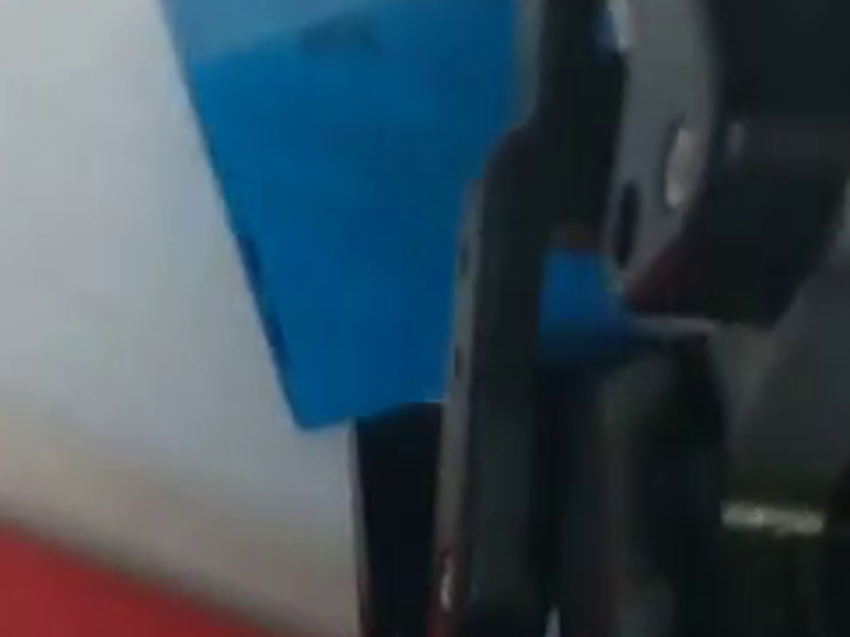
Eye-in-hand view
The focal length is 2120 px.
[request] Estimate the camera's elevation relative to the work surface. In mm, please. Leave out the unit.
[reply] 275
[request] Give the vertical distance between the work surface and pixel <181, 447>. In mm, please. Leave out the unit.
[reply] 0
